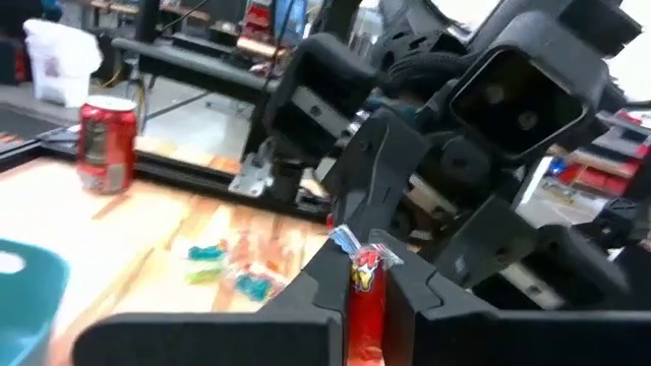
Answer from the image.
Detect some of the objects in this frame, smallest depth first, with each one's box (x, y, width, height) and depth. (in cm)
- teal plastic bin: [0, 240, 68, 126]; 23.8 cm
- clear candy wrapper: [173, 241, 55, 44]; 37.4 cm
- red soda can: [77, 96, 60, 98]; 42.5 cm
- white trash bin: [23, 19, 79, 89]; 287.7 cm

